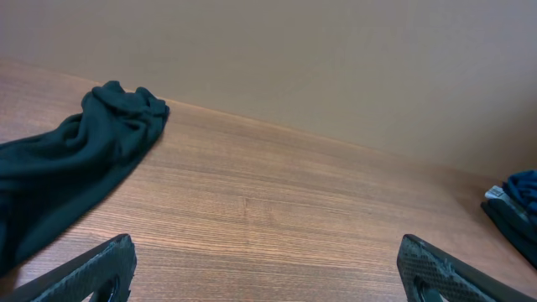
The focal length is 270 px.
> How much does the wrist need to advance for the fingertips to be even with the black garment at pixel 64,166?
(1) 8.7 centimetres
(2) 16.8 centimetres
(2)
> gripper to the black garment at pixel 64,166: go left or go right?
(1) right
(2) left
(2)
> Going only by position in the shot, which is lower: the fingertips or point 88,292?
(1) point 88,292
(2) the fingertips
(1)
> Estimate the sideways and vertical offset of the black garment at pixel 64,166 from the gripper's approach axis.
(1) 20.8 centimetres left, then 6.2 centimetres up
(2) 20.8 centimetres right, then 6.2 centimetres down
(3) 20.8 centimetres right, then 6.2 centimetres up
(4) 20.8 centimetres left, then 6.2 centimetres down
(4)
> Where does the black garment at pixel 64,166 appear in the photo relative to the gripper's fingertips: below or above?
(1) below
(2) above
(2)
